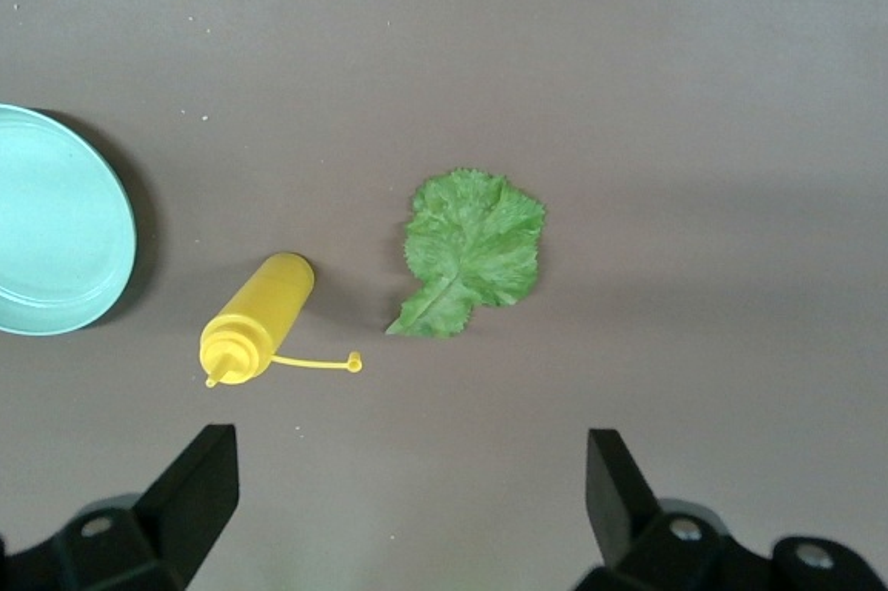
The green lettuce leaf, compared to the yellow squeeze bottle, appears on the right side in the image.
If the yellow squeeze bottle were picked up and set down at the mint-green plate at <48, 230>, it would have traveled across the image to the left.
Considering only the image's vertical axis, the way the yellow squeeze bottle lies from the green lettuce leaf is down.
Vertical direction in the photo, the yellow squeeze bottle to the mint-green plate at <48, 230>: up.
